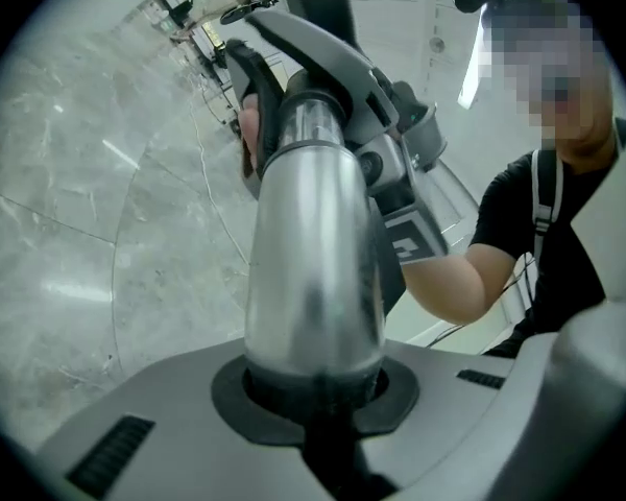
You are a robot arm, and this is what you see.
The surface at x=237, y=230 is how far from the camera in cm? Return JSON.
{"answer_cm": 93.5}
Report the depth value at the surface at x=184, y=330. Answer in cm. Return JSON.
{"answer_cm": 33.6}
Does the camera see the surface at x=241, y=223 at a greater distance than the surface at x=223, y=134? Return JSON.
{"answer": false}
